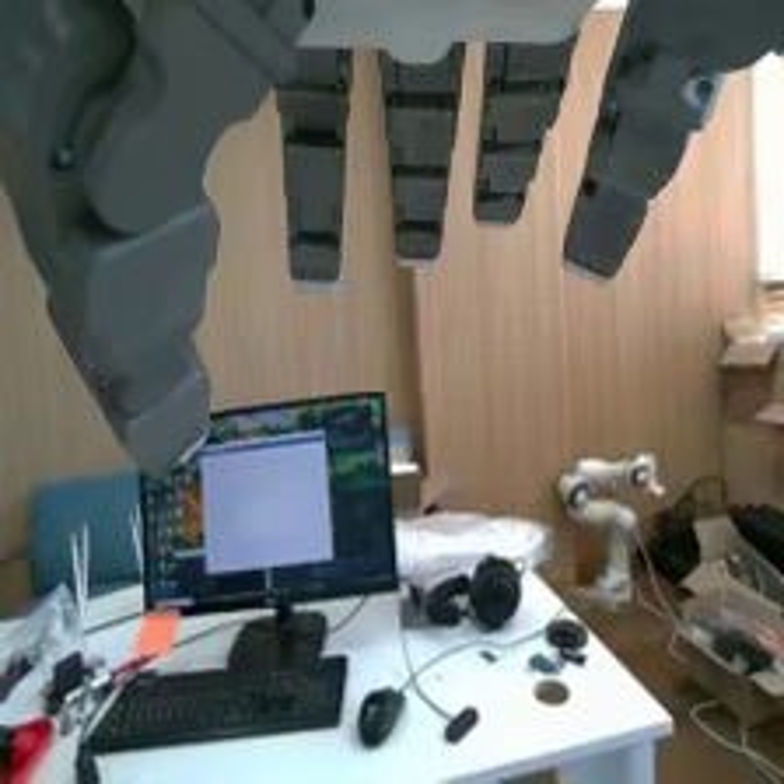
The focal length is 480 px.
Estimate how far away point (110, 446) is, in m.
2.546
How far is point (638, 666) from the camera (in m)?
2.129
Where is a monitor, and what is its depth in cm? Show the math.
Location: (271, 509)
Opposite edges: (143, 514), (391, 496)
Size in the image = sqrt((391 - 143)^2 + (514 - 496)^2) = 249 px
True size ≈ 53.5 cm
Depth = focal length * true size / size in the image = 480 * 53.5 / 249 = 103.1 cm
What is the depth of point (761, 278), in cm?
304.1
